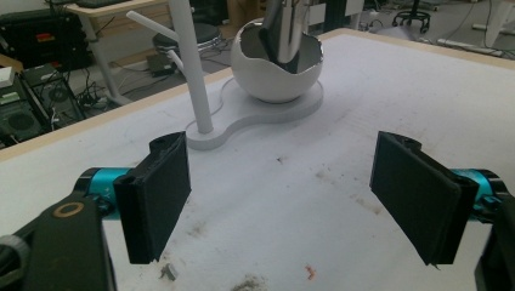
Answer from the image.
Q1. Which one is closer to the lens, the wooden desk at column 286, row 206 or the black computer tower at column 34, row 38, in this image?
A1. The wooden desk

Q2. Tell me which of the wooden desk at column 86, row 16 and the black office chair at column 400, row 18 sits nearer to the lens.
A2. The wooden desk

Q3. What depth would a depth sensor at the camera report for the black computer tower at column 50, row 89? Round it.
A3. 136cm

